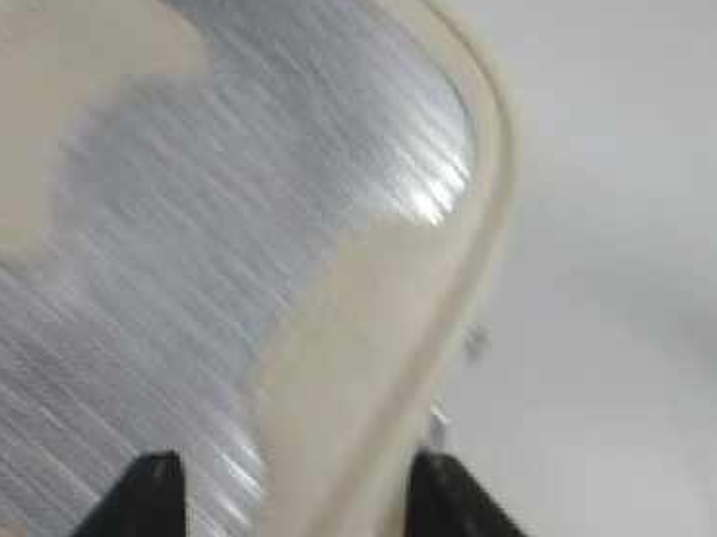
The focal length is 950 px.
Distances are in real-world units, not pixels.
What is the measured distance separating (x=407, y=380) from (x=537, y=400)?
0.583 ft

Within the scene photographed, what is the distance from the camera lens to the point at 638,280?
0.396m

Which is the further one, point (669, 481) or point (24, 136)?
point (669, 481)

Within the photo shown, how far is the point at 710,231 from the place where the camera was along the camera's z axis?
0.420 meters

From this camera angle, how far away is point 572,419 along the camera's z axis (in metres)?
0.357

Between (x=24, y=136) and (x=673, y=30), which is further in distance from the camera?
(x=673, y=30)

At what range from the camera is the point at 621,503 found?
34.9 cm

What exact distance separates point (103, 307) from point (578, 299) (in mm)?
245

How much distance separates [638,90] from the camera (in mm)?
443

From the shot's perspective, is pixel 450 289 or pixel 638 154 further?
pixel 638 154

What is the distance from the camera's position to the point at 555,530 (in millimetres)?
336

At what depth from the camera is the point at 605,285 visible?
15.30 inches

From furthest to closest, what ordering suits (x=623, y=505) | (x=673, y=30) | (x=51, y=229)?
(x=673, y=30), (x=623, y=505), (x=51, y=229)

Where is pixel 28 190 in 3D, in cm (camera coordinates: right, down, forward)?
(-6.3, -1.5, 17.9)

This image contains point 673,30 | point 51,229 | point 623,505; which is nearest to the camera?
point 51,229

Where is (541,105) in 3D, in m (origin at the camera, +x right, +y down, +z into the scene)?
(0.078, -0.070, 0.419)

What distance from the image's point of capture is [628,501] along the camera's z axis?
35.0 cm

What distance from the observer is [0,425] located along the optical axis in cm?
16.0

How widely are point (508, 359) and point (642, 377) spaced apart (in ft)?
0.182

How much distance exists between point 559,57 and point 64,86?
293 millimetres

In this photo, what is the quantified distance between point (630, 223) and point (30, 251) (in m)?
0.291

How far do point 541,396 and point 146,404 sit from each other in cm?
21.5

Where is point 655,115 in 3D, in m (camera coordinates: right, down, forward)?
(0.132, -0.068, 0.440)
